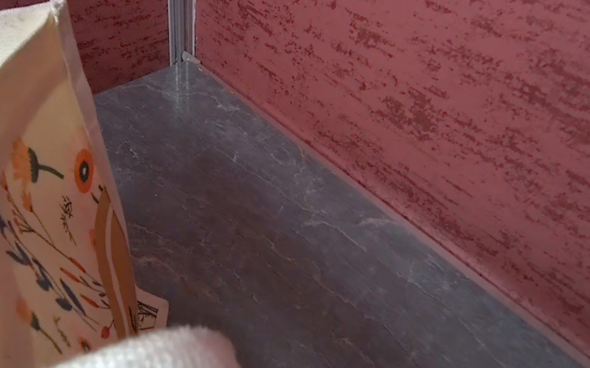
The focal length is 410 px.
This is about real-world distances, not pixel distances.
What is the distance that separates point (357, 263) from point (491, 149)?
171 millimetres

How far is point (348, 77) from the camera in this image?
0.537 meters

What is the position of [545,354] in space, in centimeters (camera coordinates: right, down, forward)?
(23.2, 15.4, 45.7)

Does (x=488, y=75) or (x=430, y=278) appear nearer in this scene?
(x=488, y=75)

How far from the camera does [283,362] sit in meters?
0.391

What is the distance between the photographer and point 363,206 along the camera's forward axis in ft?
1.802

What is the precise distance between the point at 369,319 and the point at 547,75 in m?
0.257

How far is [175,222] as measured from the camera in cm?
47.1

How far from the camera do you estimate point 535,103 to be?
0.414 metres

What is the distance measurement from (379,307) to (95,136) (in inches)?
13.89

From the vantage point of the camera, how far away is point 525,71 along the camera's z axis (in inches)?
16.01

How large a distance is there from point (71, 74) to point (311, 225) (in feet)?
1.227

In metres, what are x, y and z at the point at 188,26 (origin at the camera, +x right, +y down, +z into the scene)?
(-0.195, -0.267, 0.712)

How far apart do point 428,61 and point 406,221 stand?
0.599 feet

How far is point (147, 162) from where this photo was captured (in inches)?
20.87

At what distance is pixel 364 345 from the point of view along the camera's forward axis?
421 millimetres

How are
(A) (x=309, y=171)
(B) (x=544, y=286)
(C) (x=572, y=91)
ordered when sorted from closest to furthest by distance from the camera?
(C) (x=572, y=91)
(B) (x=544, y=286)
(A) (x=309, y=171)

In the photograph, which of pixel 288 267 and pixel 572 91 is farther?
pixel 288 267

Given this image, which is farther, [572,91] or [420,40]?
[420,40]

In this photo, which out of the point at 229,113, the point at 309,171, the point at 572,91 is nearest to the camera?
the point at 572,91

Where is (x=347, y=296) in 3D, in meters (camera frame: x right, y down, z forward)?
(0.050, 0.111, 0.455)

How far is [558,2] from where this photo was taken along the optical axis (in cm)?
37.0

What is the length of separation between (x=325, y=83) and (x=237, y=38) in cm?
18.5
